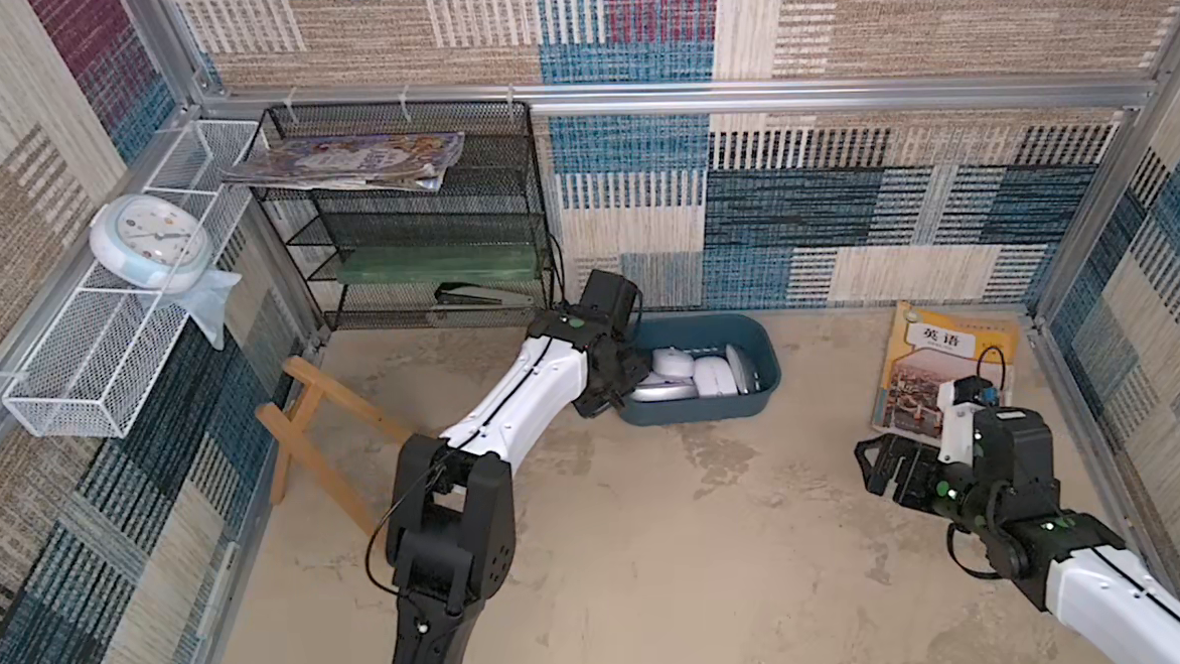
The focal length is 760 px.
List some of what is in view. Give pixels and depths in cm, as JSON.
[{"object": "magazine on shelf top", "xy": [347, 155], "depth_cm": 91.8}, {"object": "white round clock", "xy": [153, 240], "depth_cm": 76.2}, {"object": "black wire mesh shelf", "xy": [472, 251], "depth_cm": 113.8}, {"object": "white wire basket", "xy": [162, 238], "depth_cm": 76.7}]
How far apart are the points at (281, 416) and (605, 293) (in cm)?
36.9
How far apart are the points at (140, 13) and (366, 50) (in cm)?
23.4
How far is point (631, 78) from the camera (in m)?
0.955
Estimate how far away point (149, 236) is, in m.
0.761
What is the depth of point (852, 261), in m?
1.201
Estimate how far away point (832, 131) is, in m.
1.026
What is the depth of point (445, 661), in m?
0.646
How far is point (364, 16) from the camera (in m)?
0.878
